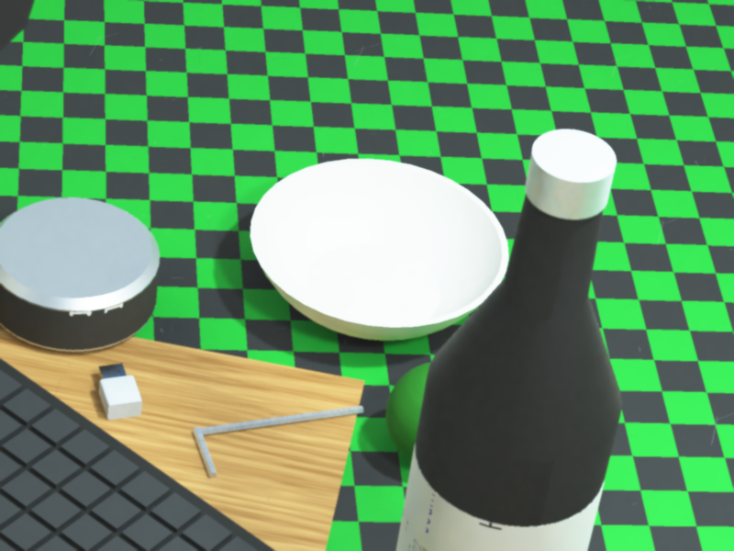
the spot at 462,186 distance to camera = 133 cm.
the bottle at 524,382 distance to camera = 90 cm.
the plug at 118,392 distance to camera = 116 cm.
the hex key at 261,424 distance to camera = 117 cm.
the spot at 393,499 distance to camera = 115 cm.
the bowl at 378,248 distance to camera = 128 cm.
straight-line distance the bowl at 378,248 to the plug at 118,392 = 18 cm.
